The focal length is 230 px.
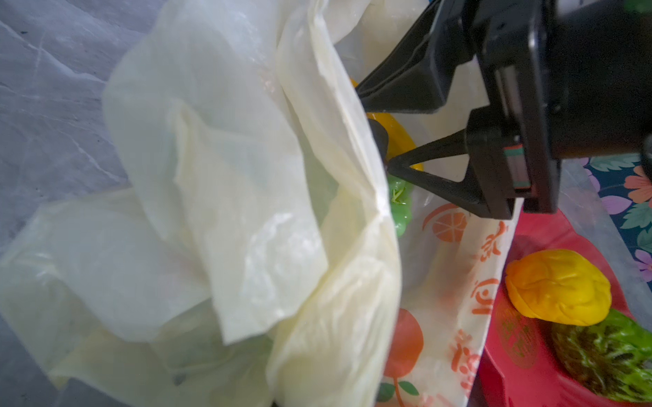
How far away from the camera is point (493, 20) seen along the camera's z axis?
8.3 centimetres

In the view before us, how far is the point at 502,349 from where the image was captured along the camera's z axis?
0.234 metres

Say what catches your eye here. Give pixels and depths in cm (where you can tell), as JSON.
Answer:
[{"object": "yellow banana", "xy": [401, 140]}, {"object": "red flower-shaped plate", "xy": [524, 360], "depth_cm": 24.2}, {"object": "bumpy green fruit", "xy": [610, 360]}, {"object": "yellow lemon", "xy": [557, 289], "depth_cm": 22.2}]

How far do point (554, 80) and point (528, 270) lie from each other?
222 mm

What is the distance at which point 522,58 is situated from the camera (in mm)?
78

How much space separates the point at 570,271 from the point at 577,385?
13.1 cm

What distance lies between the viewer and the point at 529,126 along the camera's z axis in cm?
9.2

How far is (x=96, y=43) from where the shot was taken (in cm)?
16.6

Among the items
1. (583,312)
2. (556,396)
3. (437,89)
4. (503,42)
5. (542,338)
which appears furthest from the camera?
(542,338)

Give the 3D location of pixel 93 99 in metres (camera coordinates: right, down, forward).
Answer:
(-0.162, -0.068, 0.152)

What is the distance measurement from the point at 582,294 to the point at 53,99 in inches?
16.84

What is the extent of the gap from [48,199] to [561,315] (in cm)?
39.6

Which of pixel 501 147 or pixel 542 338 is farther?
pixel 542 338

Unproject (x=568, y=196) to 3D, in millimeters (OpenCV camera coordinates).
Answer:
(415, -11, 430)

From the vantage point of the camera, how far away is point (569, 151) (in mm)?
99

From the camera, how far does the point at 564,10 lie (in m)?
0.091

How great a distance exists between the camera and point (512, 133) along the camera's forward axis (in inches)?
3.94

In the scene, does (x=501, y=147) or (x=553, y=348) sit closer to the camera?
(x=501, y=147)
